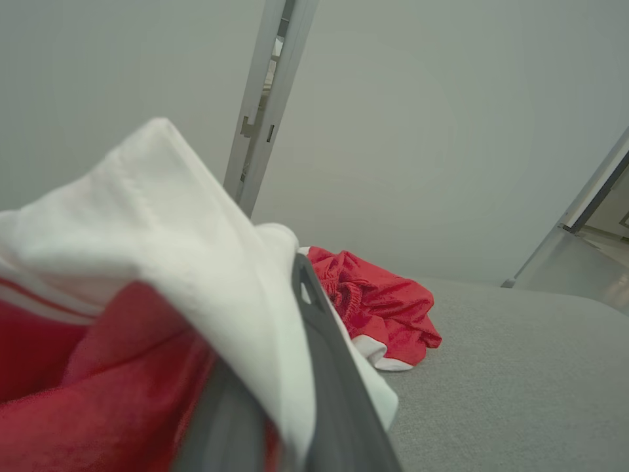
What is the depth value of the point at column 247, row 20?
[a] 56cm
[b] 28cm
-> a
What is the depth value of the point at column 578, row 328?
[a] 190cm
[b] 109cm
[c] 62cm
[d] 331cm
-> c
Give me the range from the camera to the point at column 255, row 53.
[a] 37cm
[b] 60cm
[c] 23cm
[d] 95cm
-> b
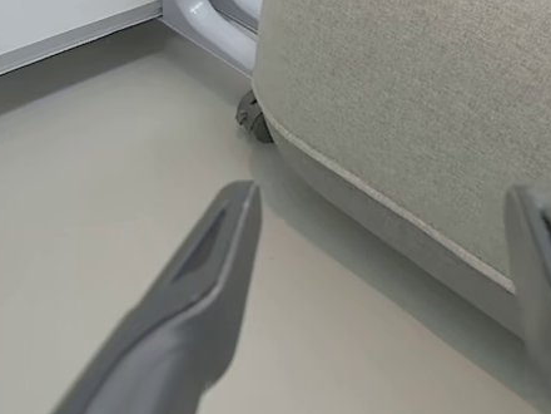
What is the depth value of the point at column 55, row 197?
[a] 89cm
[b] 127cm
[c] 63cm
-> c
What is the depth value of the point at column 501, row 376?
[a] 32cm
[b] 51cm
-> b
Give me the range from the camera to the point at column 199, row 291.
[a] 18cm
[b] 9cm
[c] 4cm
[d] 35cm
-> b
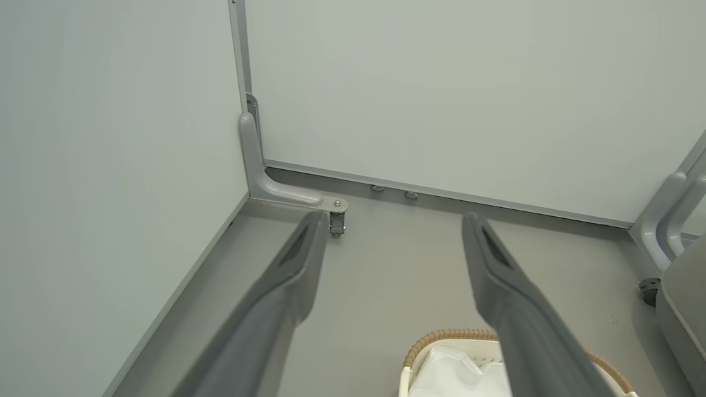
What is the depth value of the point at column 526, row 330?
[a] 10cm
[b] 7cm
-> b
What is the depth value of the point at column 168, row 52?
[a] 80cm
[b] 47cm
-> b
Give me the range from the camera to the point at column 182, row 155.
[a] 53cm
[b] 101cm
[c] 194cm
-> a
